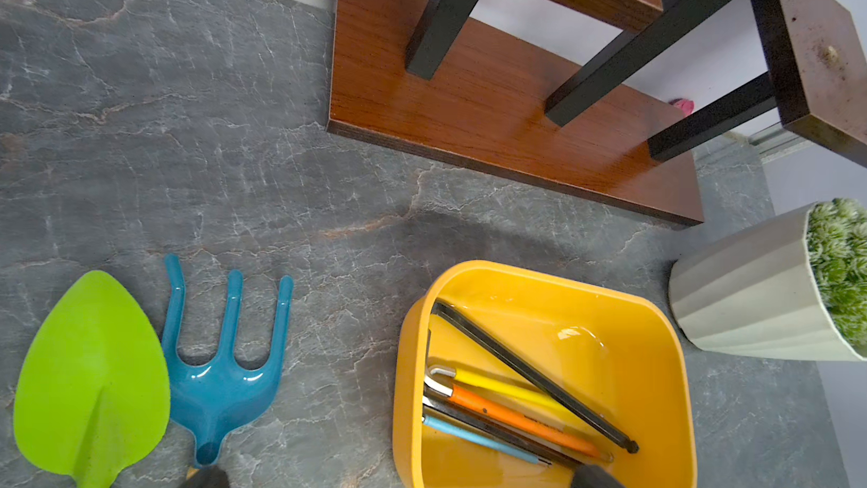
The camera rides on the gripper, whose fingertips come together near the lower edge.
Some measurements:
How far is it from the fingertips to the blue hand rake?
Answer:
About 16.3 centimetres.
